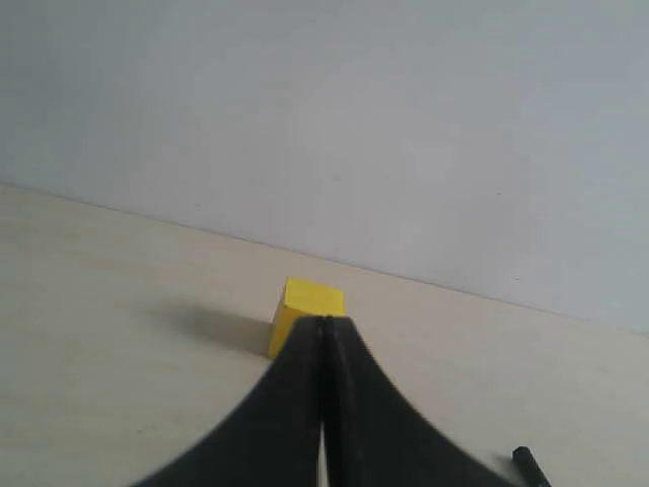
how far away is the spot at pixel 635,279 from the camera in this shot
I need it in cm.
76.8
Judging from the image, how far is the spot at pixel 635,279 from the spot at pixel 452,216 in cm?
31.6
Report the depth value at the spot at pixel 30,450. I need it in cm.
32.3
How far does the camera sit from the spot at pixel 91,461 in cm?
32.8
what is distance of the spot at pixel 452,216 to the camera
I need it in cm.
70.0
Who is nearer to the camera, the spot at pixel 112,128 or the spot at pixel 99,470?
spot at pixel 99,470
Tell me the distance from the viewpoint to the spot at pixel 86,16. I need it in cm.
55.1
